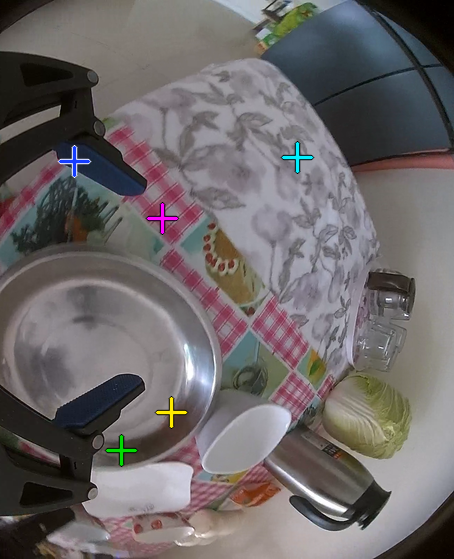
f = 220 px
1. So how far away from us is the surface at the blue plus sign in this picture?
roughly 0.064 m
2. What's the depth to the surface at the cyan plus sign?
roughly 0.252 m
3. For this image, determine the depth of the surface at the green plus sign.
roughly 0.170 m
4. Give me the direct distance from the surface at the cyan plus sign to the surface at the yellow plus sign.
roughly 0.370 m
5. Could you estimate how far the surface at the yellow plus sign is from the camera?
roughly 0.203 m
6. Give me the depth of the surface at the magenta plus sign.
roughly 0.185 m
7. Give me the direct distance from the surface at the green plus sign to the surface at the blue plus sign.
roughly 0.261 m
